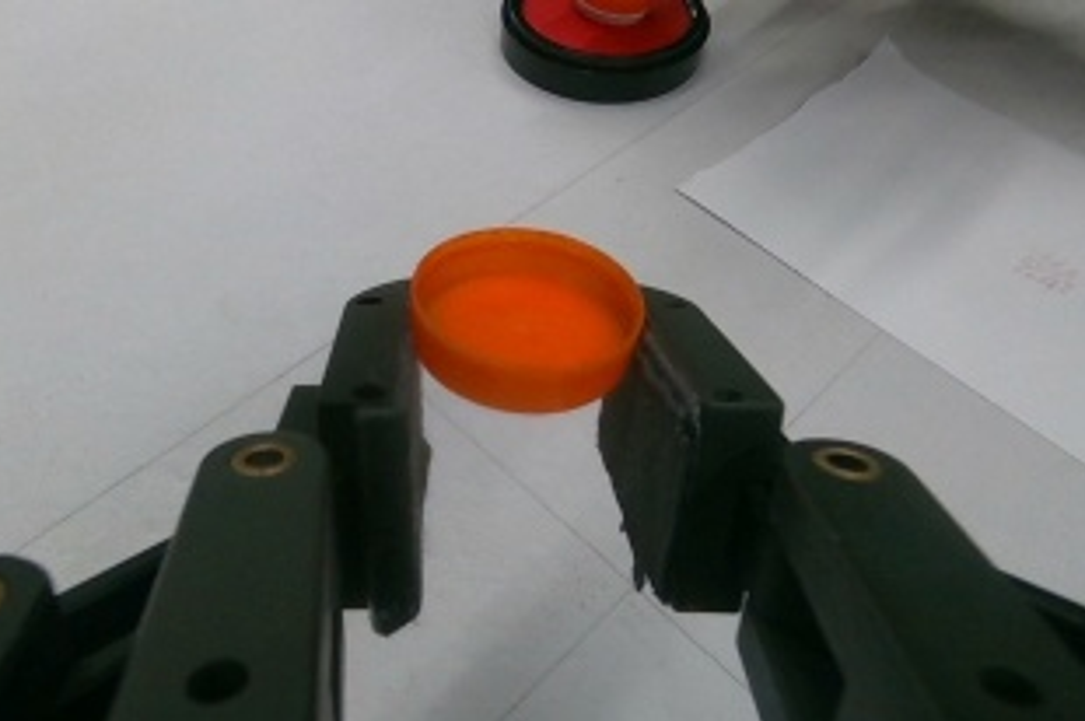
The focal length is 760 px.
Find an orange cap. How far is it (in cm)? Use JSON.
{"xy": [526, 316], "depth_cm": 10.7}
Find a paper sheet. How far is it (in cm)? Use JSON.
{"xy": [985, 246], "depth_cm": 20.9}
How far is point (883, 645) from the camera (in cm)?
5.8
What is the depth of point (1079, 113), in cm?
24.3
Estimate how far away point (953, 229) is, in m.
0.21
